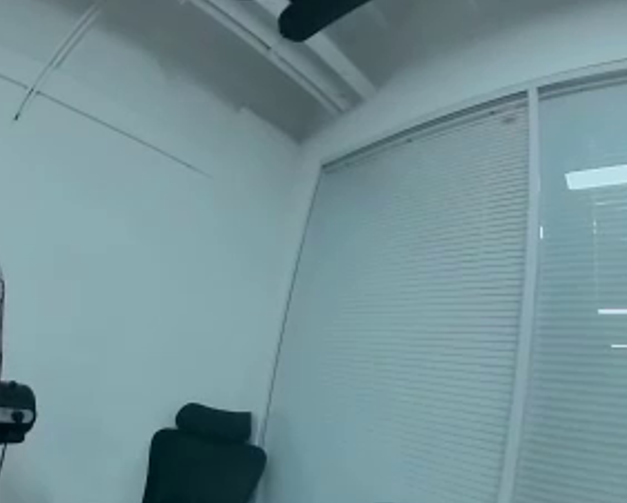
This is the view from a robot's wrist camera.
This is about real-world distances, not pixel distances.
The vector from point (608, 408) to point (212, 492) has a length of 145.2 centimetres.
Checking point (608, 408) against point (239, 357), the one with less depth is point (608, 408).
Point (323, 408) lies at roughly 117.2 centimetres from the camera.
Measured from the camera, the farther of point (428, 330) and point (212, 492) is point (212, 492).
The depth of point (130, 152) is 164.8 centimetres.
